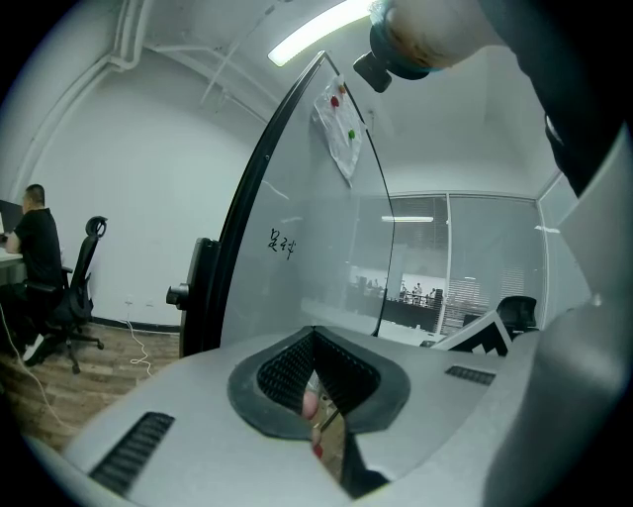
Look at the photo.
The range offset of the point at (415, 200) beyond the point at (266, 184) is 147.9 cm.
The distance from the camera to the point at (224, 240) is 13.1 cm.
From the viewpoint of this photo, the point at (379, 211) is 65.5 cm away.
